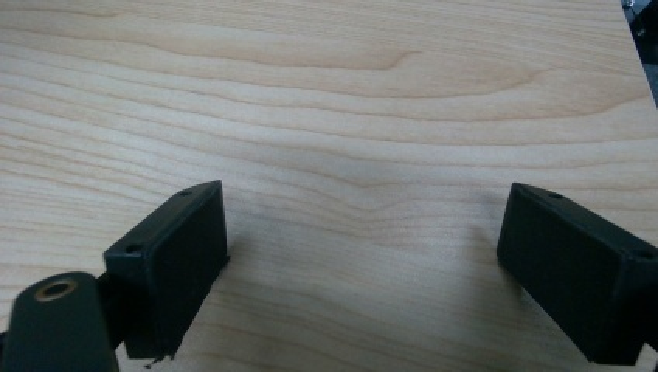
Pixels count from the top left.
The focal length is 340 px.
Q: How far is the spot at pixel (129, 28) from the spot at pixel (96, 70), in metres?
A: 0.026
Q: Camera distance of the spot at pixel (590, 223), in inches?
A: 2.6
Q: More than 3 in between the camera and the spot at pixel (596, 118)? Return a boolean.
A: true
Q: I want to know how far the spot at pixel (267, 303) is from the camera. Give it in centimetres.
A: 9.4
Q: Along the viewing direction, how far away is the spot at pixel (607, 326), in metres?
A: 0.060
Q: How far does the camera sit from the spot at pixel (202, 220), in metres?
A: 0.075
